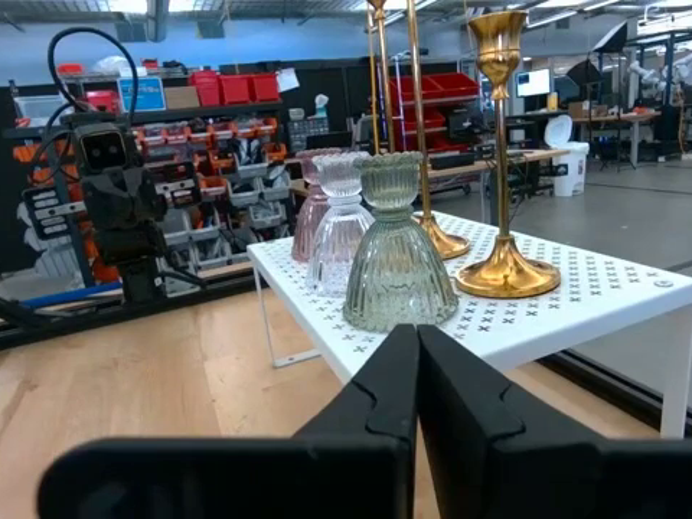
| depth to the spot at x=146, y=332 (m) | 0.66 |
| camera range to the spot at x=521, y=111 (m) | 4.83 |
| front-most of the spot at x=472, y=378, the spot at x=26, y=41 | spot at x=472, y=378 |
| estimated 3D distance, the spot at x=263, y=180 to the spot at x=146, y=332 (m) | 1.72 |
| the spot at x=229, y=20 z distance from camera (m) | 4.35 |
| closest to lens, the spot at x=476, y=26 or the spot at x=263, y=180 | spot at x=476, y=26 |
